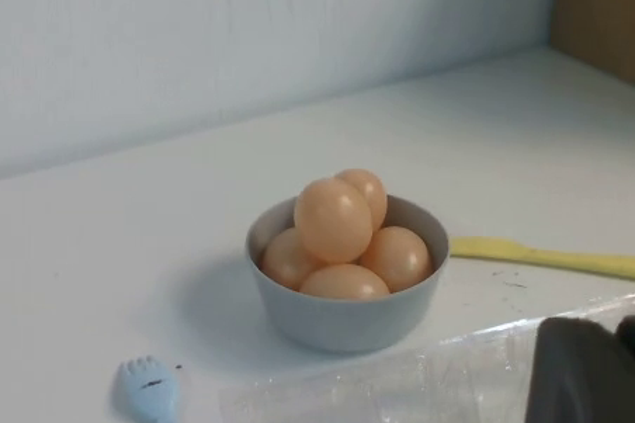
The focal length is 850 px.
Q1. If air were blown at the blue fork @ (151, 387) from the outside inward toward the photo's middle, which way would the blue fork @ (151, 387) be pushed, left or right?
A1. right

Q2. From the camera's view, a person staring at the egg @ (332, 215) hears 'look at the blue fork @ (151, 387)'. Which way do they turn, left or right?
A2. left

